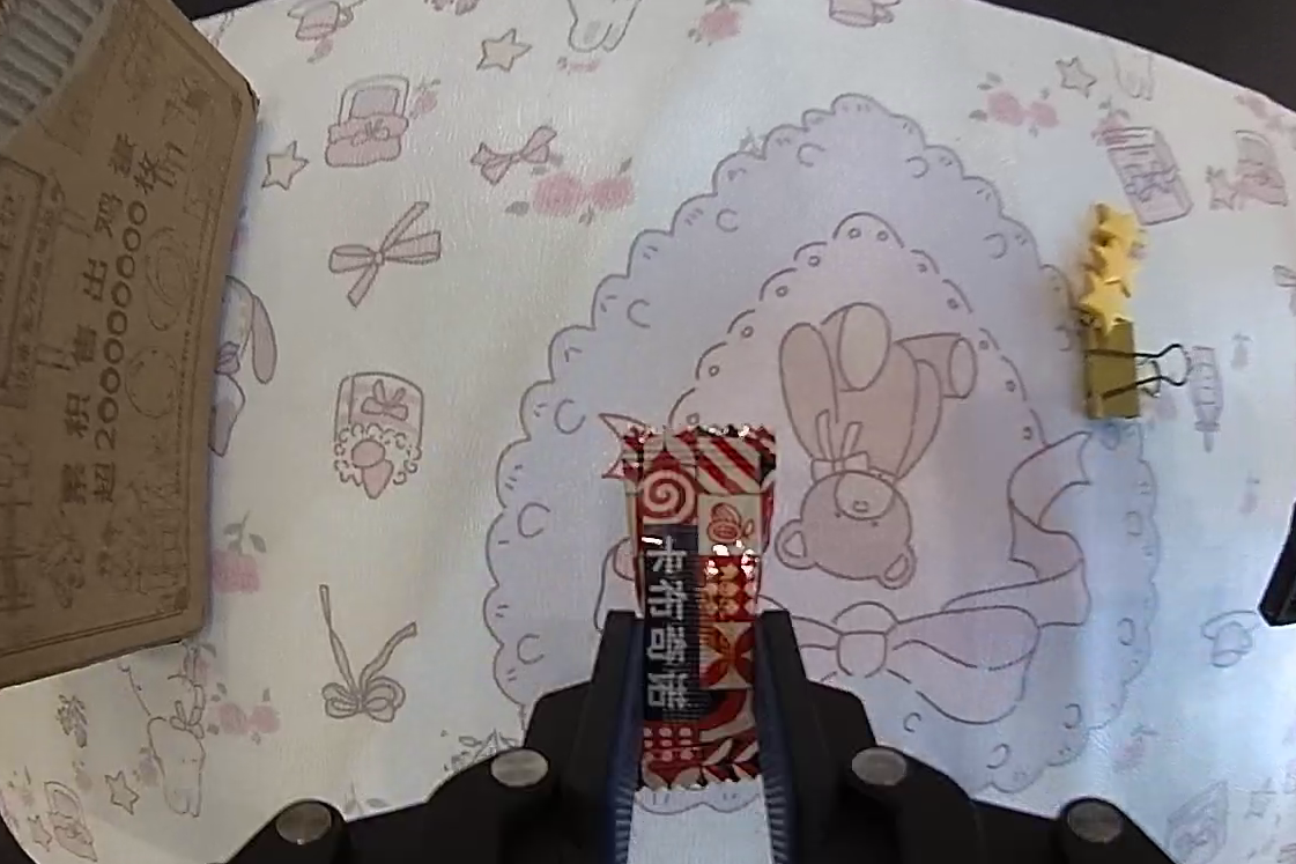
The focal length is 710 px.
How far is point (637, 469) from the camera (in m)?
0.12
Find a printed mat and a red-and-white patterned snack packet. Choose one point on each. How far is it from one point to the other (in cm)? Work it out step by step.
Printed mat: pixel (451, 378), depth: about 21.5 cm
Red-and-white patterned snack packet: pixel (700, 563), depth: about 11.9 cm
Offset across the image: about 8.9 cm
Depth offset = 21.5 - 11.9 = 9.6 cm
Straight-line distance = sqrt(offset across the image^2 + depth offset^2) = sqrt(8.9^2 + 9.6^2) = 13.1 cm
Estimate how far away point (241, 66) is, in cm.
21.8
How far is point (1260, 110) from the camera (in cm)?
24.0
